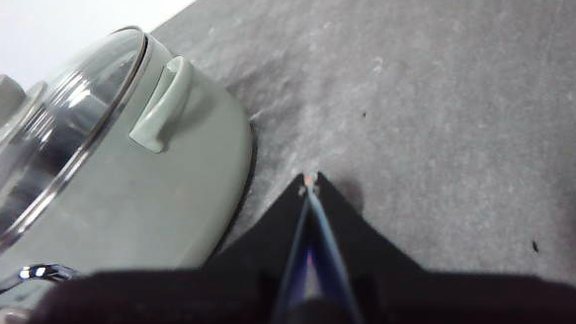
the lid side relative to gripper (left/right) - left
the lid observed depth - 14.9 in
